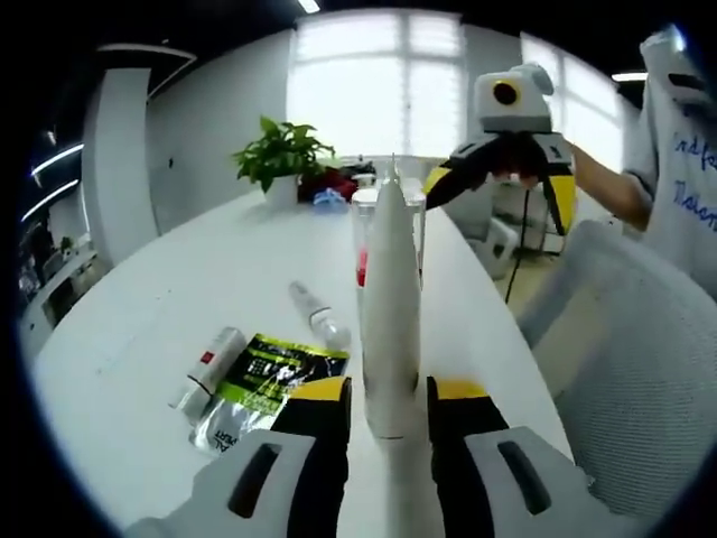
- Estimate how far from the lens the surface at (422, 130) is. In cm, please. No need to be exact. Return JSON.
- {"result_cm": 186}
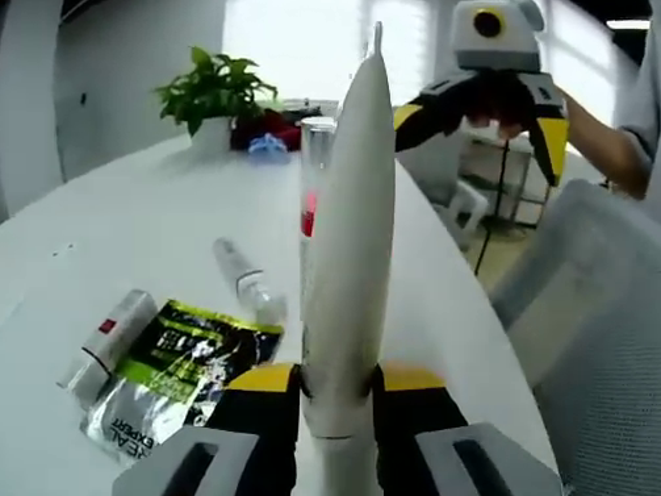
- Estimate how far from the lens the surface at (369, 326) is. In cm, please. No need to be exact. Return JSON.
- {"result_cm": 9}
